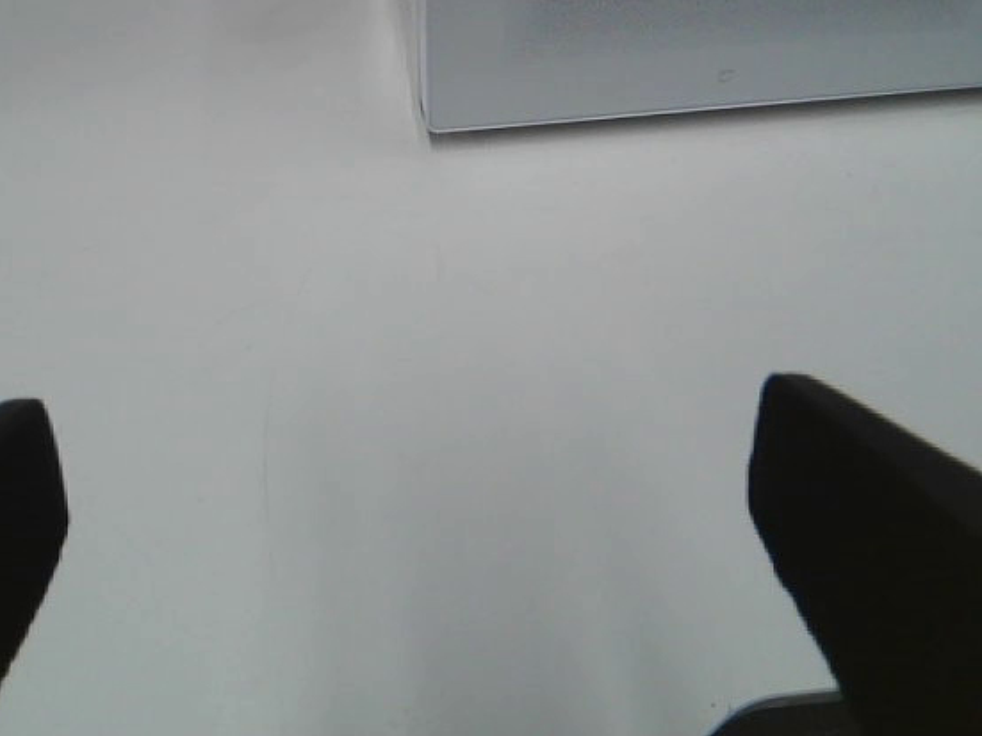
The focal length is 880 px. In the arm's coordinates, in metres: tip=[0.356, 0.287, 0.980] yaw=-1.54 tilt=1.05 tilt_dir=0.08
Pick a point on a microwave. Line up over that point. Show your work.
Microwave: at (567, 2)
Spot straight below the gripper: below the picture
Gap right in the picture ≈ 0.075 m
Gap up in the picture ≈ 0.354 m
Picture right, in the arm's axes = (cos(yaw), sin(yaw)) = (cos(-1.54), sin(-1.54)) = (0.031, -1.000)
Picture up, in the arm's axes = (-sin(yaw), cos(yaw)) = (1.000, 0.031)
Move = gap right · picture right + gap up · picture up = 0.075 · (0.031, -1.000) + 0.354 · (1.000, 0.031) = (0.356, -0.064) m
Goal = tip + move = (0.356, 0.287) + (0.356, -0.064) = (0.712, 0.223) m
Distance to move = √(0.356² + (-0.064)²) = 0.362 m
Lined up before the move (within 0.02 m)? 0.362 ≥ 0.02, so no
